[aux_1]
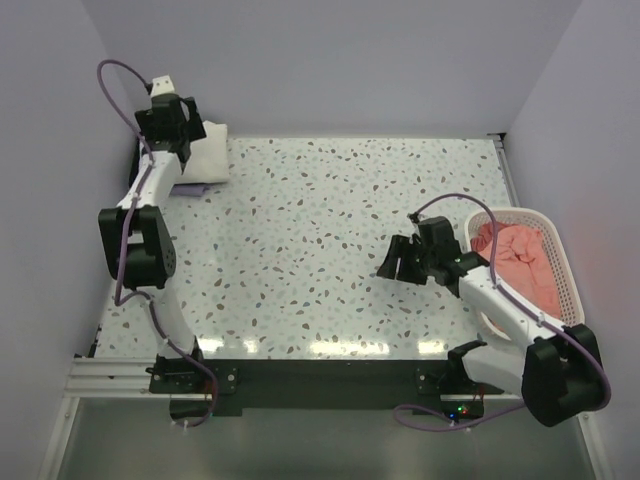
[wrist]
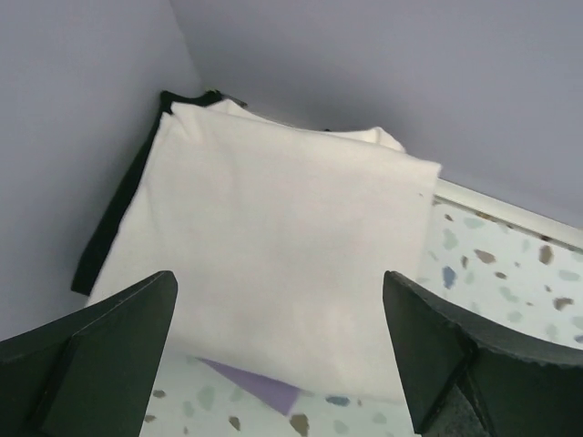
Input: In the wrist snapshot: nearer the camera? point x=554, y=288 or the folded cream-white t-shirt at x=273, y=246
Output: The folded cream-white t-shirt at x=273, y=246
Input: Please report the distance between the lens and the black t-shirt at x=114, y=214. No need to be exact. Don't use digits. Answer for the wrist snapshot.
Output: Thirty-two centimetres
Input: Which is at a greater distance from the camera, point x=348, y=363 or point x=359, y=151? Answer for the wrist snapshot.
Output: Point x=359, y=151
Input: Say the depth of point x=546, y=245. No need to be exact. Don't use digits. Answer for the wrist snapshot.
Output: Thirty-five centimetres
